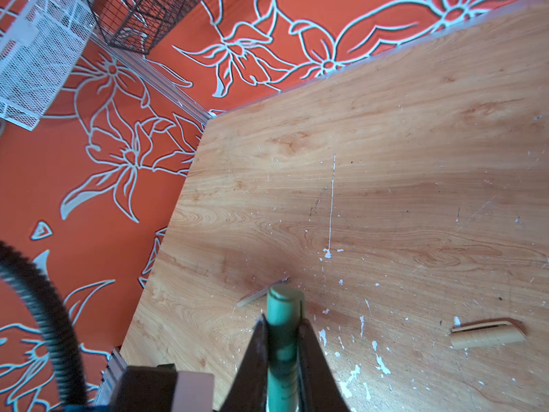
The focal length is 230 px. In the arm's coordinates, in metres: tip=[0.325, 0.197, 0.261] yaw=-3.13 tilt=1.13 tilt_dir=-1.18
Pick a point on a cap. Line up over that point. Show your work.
Cap: pixel (282, 303)
Going straight down, the gripper lands at: (413, 337)
Offset right in the image ~ 0.010 m, after correcting for the viewing angle (in raw pixels, the point is left of the landing spot)
Offset up in the image ~ 0.008 m
Image right, in the arm's axes = (cos(yaw), sin(yaw)) = (cos(-3.13), sin(-3.13)) = (-1.000, -0.012)
Image up, in the arm's axes = (-sin(yaw), cos(yaw)) = (0.012, -1.000)
Move = offset right * image right + offset up * image up = 0.010 * (-1.000, -0.012) + 0.008 * (0.012, -1.000) = (-0.010, -0.008) m
Target = tip + move = (0.325, 0.197) + (-0.010, -0.008) = (0.315, 0.189) m
Distance to move = sqrt((-0.010)**2 + (-0.008)**2) = 0.013 m
Lined up before the move (within 0.02 m)? 0.013 < 0.02, so yes
